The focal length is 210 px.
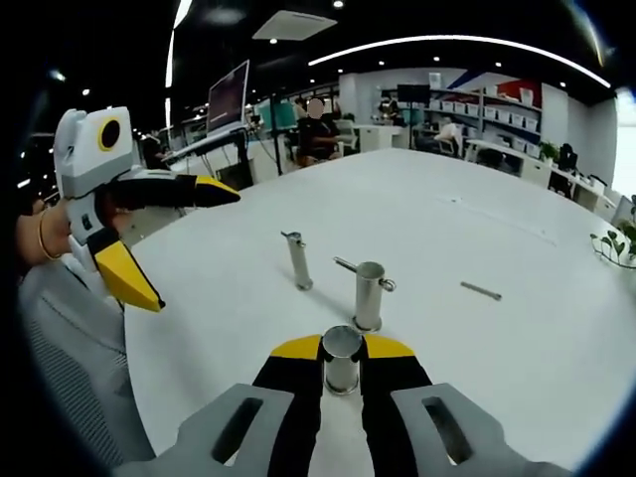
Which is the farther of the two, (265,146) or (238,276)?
(265,146)

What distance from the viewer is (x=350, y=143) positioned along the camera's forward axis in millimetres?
3479

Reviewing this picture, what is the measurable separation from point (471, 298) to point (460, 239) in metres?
0.12

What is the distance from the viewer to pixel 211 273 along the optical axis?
0.24 meters

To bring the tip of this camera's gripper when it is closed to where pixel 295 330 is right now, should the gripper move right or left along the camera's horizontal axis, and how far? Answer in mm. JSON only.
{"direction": "left", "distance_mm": 36}

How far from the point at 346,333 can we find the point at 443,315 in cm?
12.0

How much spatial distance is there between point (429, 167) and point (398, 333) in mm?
639

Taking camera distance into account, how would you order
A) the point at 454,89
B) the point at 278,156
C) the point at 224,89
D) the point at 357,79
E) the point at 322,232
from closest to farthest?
1. the point at 322,232
2. the point at 224,89
3. the point at 278,156
4. the point at 454,89
5. the point at 357,79

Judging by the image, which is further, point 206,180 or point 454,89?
point 454,89

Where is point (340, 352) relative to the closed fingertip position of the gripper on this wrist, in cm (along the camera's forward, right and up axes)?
(-3.3, 0.0, 0.9)

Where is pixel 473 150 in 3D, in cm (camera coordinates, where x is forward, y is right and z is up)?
(243.5, 214.9, 139.9)

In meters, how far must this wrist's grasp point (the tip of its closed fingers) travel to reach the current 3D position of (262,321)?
0.09

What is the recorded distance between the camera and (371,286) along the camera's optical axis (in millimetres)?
134

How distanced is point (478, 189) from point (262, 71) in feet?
6.65

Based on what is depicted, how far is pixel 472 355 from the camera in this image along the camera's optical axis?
0.424 feet

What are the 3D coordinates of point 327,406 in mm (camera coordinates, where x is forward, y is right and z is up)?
(114, -3, -114)

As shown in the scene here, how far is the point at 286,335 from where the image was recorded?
0.555 ft

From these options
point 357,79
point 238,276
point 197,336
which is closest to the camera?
point 197,336

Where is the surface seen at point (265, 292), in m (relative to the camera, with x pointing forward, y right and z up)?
(0.215, -0.070, -0.053)

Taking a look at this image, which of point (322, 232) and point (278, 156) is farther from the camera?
point (278, 156)

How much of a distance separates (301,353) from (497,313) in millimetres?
197

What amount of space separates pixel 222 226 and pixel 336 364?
1.151 feet

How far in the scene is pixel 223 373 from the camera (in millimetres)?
134

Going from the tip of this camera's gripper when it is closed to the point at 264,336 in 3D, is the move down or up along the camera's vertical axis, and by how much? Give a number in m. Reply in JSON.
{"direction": "down", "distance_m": 0.021}

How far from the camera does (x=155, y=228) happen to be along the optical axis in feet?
7.49

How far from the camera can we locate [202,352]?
0.15 meters

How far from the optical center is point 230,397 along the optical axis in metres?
0.05
